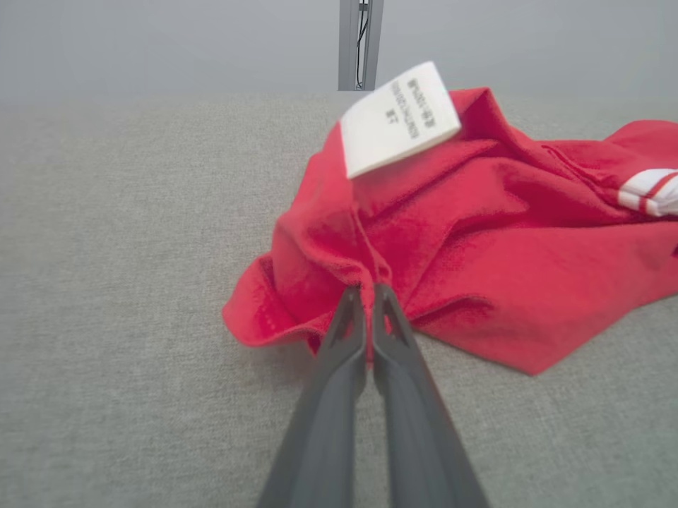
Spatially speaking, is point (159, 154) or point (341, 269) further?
point (159, 154)

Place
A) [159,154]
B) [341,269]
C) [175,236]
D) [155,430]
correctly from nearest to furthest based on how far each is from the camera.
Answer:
[341,269], [155,430], [175,236], [159,154]

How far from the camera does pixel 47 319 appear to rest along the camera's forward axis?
0.496 feet

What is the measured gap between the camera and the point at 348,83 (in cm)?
62.1

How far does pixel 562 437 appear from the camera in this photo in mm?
119

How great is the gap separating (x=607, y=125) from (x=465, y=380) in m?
0.34

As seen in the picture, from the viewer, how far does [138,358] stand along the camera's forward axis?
14.0cm

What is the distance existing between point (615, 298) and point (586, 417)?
0.171ft

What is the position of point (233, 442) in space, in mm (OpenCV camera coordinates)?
(-36, 65, 120)

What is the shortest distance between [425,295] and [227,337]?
0.08m

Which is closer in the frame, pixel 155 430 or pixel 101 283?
pixel 155 430

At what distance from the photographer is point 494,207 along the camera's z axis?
148 mm

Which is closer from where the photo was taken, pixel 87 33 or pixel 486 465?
pixel 486 465

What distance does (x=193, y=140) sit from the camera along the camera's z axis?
0.26 metres

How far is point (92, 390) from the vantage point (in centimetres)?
13.1

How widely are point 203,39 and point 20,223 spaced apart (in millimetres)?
476

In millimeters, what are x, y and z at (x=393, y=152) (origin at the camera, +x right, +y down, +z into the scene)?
(15, -28, 96)

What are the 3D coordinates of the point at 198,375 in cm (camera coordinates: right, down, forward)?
(-5.3, 4.6, 13.5)

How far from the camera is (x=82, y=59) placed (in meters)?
0.55

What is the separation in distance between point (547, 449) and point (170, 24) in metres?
0.67

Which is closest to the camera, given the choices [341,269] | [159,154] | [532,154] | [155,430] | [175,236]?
[341,269]

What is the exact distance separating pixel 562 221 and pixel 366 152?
0.12 m

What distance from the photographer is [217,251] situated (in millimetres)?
178
